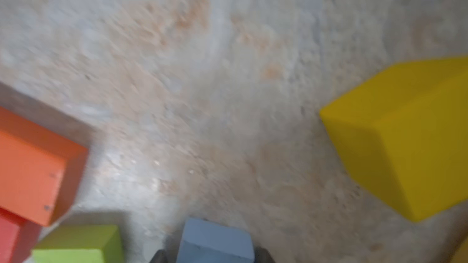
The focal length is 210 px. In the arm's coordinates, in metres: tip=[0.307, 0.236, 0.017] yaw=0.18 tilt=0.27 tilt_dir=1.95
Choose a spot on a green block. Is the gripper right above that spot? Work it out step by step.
Green block: at (78, 255)
Where the gripper would land: (213, 256)
Offset right in the image ≈ -0.055 m
Offset up in the image ≈ 0.006 m
Image right, in the arm's axes = (cos(yaw), sin(yaw)) = (cos(0.18), sin(0.18)) = (0.984, 0.179)
Image up, in the arm's axes = (-sin(yaw), cos(yaw)) = (-0.179, 0.984)
Move = offset right * image right + offset up * image up = -0.055 * (0.984, 0.179) + 0.006 * (-0.179, 0.984) = (-0.055, -0.004) m
New position = tip + move = (0.307, 0.236) + (-0.055, -0.004) = (0.252, 0.232) m
Distance to move = sqrt((-0.055)^2 + (-0.004)^2) = 0.055 m
Lined up (within 0.02 m)? 0.055 >= 0.02, so no
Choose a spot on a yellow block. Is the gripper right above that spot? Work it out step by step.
Yellow block: at (424, 130)
Where the gripper would land: (213, 256)
Offset right in the image ≈ 0.053 m
Offset up in the image ≈ 0.060 m
Image right, in the arm's axes = (cos(yaw), sin(yaw)) = (cos(0.18), sin(0.18)) = (0.984, 0.179)
Image up, in the arm's axes = (-sin(yaw), cos(yaw)) = (-0.179, 0.984)
Move = offset right * image right + offset up * image up = 0.053 * (0.984, 0.179) + 0.060 * (-0.179, 0.984) = (0.041, 0.069) m
New position = tip + move = (0.307, 0.236) + (0.041, 0.069) = (0.348, 0.305) m
Distance to move = sqrt(0.041^2 + 0.069^2) = 0.080 m
Lined up (within 0.02 m)? 0.080 >= 0.02, so no
